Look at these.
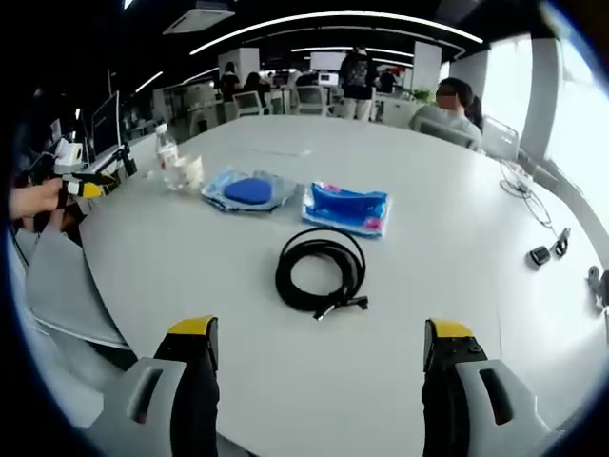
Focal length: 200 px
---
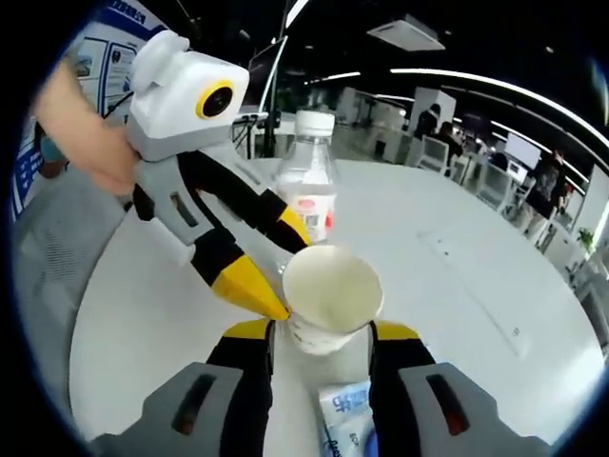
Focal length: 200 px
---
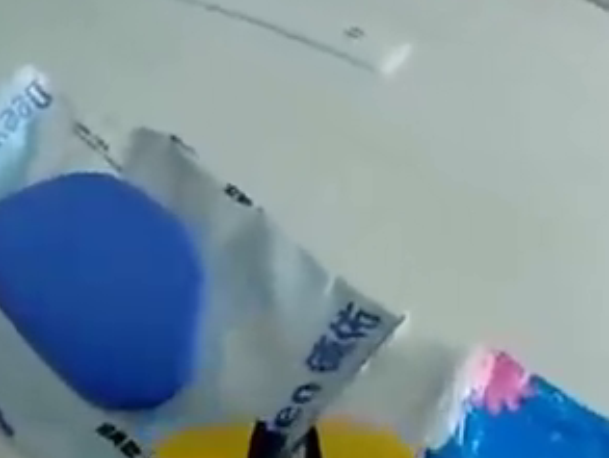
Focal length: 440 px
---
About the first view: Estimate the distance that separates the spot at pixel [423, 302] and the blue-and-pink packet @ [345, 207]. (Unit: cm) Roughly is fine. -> 19
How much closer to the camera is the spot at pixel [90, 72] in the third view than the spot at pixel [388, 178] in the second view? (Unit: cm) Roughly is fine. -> 36
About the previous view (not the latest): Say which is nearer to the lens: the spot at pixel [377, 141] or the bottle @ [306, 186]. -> bottle @ [306, 186]
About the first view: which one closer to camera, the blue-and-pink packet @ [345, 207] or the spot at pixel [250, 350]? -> spot at pixel [250, 350]
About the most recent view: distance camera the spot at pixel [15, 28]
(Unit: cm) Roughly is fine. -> 28
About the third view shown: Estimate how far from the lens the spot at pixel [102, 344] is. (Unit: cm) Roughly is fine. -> 13
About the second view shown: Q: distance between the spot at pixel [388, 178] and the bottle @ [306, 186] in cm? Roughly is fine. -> 52
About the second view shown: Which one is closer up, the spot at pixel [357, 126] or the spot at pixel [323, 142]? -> spot at pixel [323, 142]
